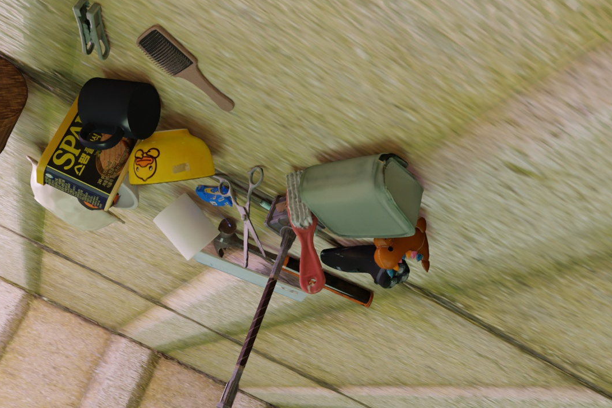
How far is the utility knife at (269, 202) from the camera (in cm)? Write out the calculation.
Opposite edges: (236, 182), (324, 227)
Physical size across the line of sight: about 15.4 cm
Size in pixels = sqrt((324 - 236)^2 + (227 - 182)^2) = 99 px
Focal length: about 530 px
Depth = focal length * physical size / size in pixels = 530 * 15.4 / 99 = 82.4 cm
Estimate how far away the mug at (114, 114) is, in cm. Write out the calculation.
Opposite edges: (77, 112), (160, 112)
Physical size across the line of sight: about 10.5 cm
Size in pixels = 160 - 77 = 83 px
Depth = focal length * physical size / size in pixels = 530 * 10.5 / 83 = 67.0 cm
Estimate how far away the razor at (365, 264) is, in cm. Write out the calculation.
Opposite edges: (322, 249), (405, 281)
Physical size across the line of sight: about 13.7 cm
Size in pixels = sqrt((405 - 322)^2 + (281 - 249)^2) = 89 px
Depth = focal length * physical size / size in pixels = 530 * 13.7 / 89 = 81.6 cm
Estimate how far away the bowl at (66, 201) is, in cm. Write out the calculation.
Opposite edges: (26, 156), (122, 222)
Physical size across the line of sight: about 22.0 cm
Size in pixels = sqrt((122 - 26)^2 + (222 - 156)^2) = 116 px
Depth = focal length * physical size / size in pixels = 530 * 22.0 / 116 = 100.5 cm
